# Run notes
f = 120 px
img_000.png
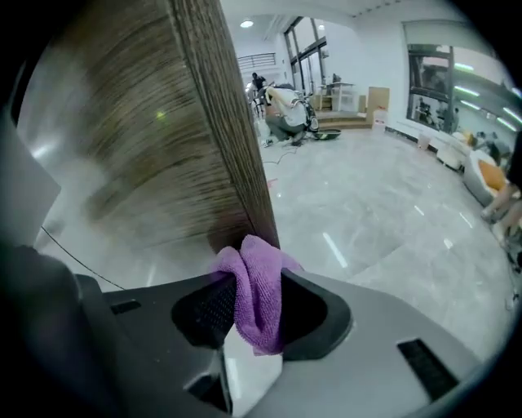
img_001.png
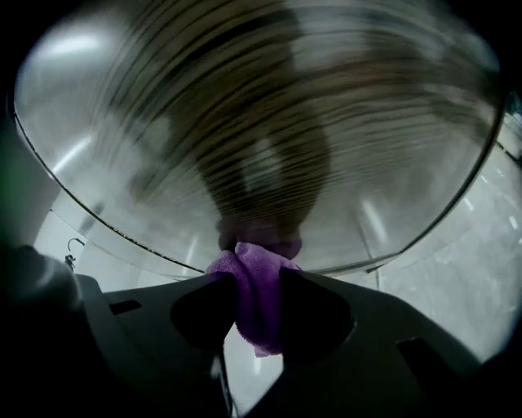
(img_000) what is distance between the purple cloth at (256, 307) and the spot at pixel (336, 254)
532 millimetres

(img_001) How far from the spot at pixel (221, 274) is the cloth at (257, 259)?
30 millimetres

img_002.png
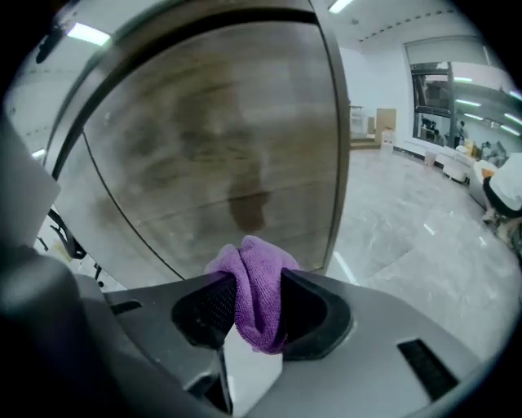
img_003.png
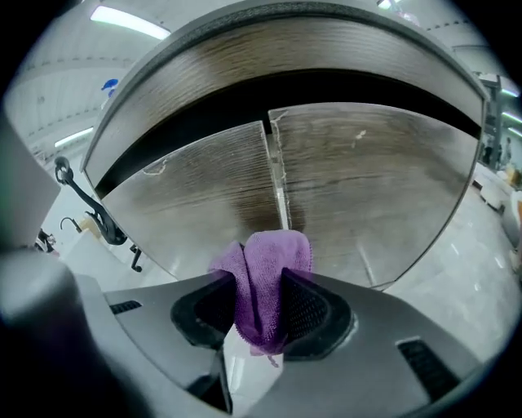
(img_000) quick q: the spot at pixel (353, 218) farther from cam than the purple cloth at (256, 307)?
yes

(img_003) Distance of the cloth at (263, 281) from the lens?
81 millimetres

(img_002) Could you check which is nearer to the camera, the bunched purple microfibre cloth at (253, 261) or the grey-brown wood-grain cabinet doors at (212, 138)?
the bunched purple microfibre cloth

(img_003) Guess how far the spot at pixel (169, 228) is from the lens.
166 millimetres

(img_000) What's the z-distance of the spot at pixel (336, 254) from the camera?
481 millimetres

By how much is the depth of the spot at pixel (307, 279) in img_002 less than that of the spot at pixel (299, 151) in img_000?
1247 millimetres

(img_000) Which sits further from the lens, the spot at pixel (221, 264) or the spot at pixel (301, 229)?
the spot at pixel (301, 229)

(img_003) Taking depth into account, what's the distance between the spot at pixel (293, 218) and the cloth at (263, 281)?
76 millimetres

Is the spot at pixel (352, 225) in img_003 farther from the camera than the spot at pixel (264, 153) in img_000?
no

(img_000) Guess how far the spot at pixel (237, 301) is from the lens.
88 millimetres

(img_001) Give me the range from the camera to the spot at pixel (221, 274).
82 millimetres

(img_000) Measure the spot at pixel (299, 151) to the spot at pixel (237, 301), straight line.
1502 millimetres

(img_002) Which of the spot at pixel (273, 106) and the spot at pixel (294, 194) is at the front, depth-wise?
the spot at pixel (273, 106)

